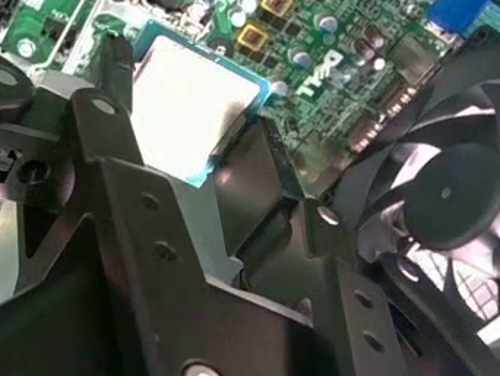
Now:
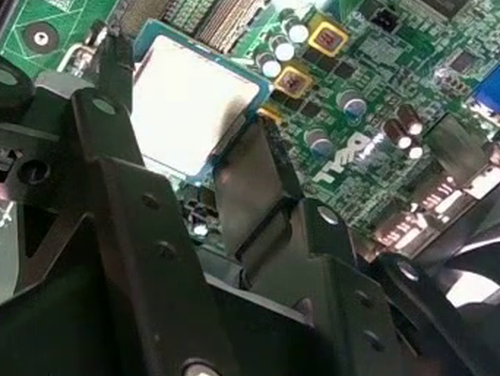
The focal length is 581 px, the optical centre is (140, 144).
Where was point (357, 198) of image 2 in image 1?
[333, 109]
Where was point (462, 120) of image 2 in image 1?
[419, 39]
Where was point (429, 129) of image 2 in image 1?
[391, 47]
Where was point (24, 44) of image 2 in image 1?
out of view
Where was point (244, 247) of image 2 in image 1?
on the gripper
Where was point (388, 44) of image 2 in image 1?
out of view
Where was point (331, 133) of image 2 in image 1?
[310, 51]
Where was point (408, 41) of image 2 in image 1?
out of view
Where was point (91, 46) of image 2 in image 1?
out of view
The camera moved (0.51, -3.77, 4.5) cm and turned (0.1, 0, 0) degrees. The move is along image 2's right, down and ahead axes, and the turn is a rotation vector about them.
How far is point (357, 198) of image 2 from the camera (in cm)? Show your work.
In image 1: (333, 109)
Lens distortion: small
Corrected for the turn = (333, 109) rotated by (-0.1, 0, 0) degrees = (333, 110)
Shift in y = 110 − 198 = -88 px
Pixels from centre = 110 − 144 = -34 px
Depth = (focal length × move down − pixels from centre × move ahead) ÷ shift = (581 × (-3.77) − (-34) × 4.5) ÷ (-88) = (-2190.37 − (-153)) ÷ (-88) = -2037.37 ÷ (-88) = 23.2 cm
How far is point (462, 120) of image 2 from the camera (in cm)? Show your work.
In image 1: (419, 39)
Lens distortion: small
Corrected for the turn = (419, 39) rotated by (-0.1, 0, 0) degrees = (419, 40)
Shift in y = 40 − 120 = -80 px
Pixels from centre = 40 − 144 = -104 px
Depth = (focal length × move down − pixels from centre × move ahead) ÷ shift = (581 × (-3.77) − (-104) × 4.5) ÷ (-80) = (-2190.37 − (-468)) ÷ (-80) = -1722.37 ÷ (-80) = 21.5 cm
